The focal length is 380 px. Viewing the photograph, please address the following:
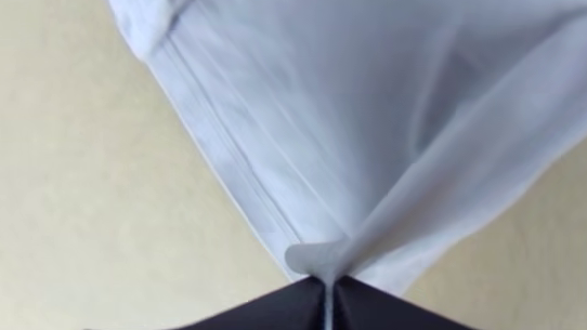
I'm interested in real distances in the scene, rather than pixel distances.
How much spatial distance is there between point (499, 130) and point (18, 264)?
312 mm

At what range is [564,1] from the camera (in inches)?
8.05

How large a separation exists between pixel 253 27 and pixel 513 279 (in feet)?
0.707

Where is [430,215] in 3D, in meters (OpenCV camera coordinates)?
(0.075, 0.028, 0.194)

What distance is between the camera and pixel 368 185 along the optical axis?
195 mm

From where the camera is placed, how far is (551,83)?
0.201 metres

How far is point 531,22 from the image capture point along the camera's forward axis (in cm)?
20.4

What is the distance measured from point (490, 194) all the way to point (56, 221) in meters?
0.256

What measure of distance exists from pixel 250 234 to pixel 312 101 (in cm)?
7.7

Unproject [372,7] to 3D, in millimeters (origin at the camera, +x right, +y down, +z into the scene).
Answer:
(44, -93, 202)

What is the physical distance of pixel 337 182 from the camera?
0.640 feet

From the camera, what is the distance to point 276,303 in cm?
7.6

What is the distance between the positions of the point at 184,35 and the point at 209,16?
17mm

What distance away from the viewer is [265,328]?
60 mm

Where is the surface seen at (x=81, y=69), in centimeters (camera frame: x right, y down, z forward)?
(-12.8, -5.8, 19.5)

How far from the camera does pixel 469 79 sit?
0.202m

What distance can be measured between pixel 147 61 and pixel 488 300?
24.4 cm

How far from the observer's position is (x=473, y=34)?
0.203 meters
